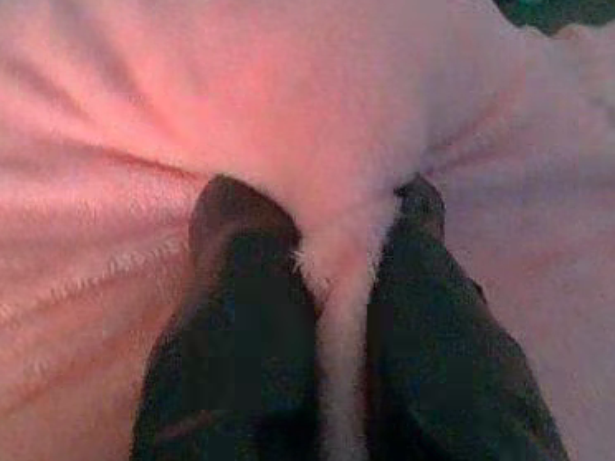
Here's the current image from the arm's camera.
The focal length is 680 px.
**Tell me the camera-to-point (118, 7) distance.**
The depth is 11.0 centimetres.

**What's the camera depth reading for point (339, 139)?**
It's 8.1 centimetres away.

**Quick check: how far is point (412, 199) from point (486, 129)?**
Estimated: 3.8 centimetres.

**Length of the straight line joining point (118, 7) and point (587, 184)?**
8.7 centimetres

